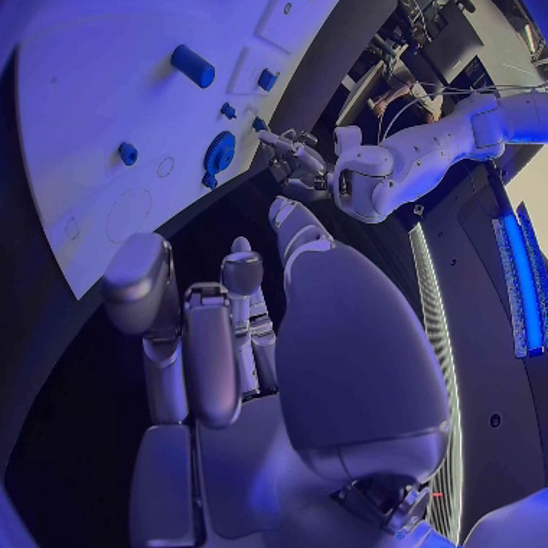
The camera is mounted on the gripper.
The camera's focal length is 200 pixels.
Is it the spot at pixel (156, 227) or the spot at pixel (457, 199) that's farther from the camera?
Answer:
The spot at pixel (457, 199)
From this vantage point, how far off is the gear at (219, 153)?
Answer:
About 10.4 inches
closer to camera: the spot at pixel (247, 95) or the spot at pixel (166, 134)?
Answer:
The spot at pixel (166, 134)
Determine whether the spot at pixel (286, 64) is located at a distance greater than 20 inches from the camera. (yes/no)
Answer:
No
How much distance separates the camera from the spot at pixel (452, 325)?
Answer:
About 55.6 inches
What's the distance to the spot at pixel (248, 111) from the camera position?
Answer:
About 10.7 inches
